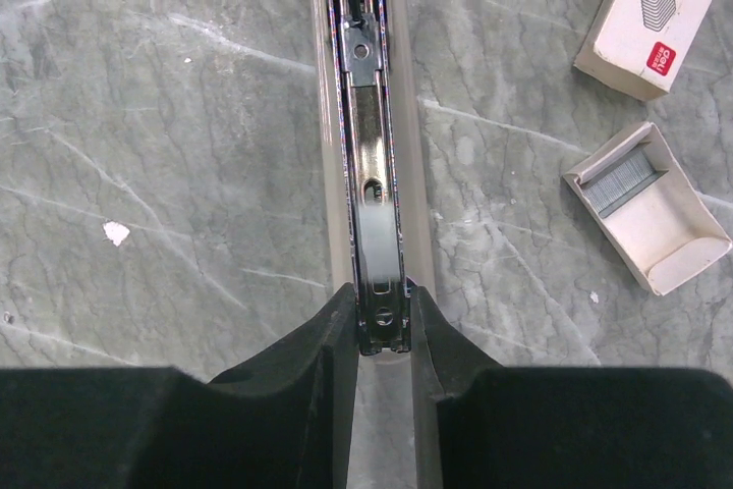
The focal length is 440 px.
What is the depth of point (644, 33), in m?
0.140
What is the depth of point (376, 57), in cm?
13.7
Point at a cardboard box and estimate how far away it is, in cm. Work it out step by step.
Position in the image: (631, 185)
Edge pixels: (604, 144), (696, 273)
Size in the image = sqrt((696 - 604)**2 + (273 - 144)**2) = 158 px
True size ~ 5.5 cm
Distance = focal length * true size / size in the image = 440 * 5.5 / 158 = 15.3 cm
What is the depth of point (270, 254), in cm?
16.5
